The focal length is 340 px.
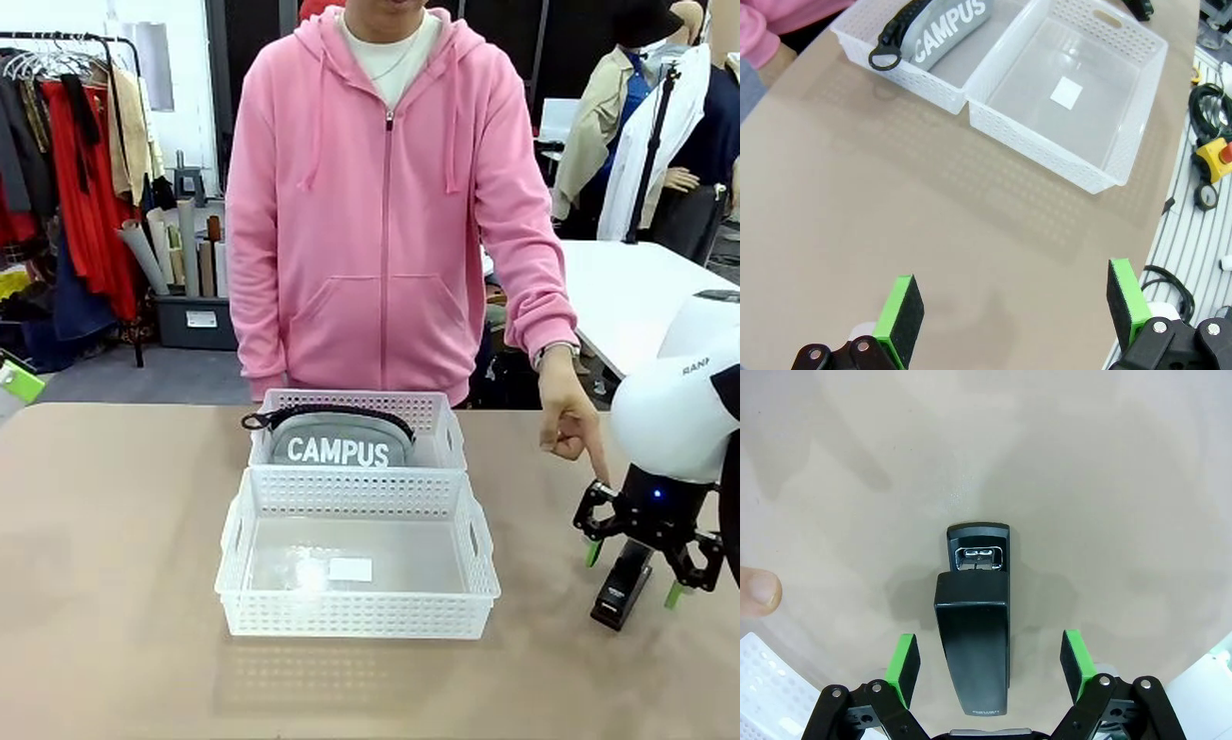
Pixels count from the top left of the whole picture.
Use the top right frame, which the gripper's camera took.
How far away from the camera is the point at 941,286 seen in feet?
1.253

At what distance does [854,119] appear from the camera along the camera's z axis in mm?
436

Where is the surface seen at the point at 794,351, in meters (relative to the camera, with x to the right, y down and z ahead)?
(-0.228, 0.200, 0.330)

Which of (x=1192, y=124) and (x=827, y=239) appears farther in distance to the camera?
(x=1192, y=124)

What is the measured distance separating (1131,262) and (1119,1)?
0.511 metres

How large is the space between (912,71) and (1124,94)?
1.096ft

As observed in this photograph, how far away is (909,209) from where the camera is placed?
0.406 meters

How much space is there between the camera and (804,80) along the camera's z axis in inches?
17.61

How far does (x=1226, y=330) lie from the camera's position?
8.0 centimetres

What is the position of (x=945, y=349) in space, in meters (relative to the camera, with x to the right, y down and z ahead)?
(-0.046, 0.188, 0.358)

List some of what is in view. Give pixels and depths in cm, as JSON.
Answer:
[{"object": "small white label", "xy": [1066, 92], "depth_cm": 49.0}]

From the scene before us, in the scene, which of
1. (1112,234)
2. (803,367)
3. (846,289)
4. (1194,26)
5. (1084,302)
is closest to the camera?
(803,367)

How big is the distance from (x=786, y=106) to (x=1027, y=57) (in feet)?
1.219

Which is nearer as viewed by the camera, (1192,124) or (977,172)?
(977,172)

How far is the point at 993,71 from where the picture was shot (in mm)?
433

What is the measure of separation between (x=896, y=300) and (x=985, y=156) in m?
0.331

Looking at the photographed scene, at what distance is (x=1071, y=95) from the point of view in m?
0.490

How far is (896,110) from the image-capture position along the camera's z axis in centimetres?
44.8
